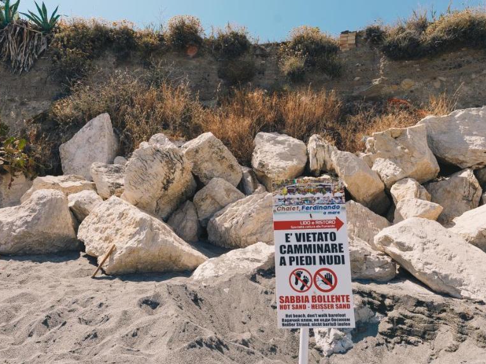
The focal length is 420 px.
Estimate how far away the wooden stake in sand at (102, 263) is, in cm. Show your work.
Opposite edges: (114, 244), (91, 277)
Real span ≈ 43.7 cm
Span in the image = √((114 − 91)² + (277 − 244)²) = 40 px
Depth = focal length × real span ÷ span in the image = 420 × 43.7 ÷ 40 = 458.9 cm
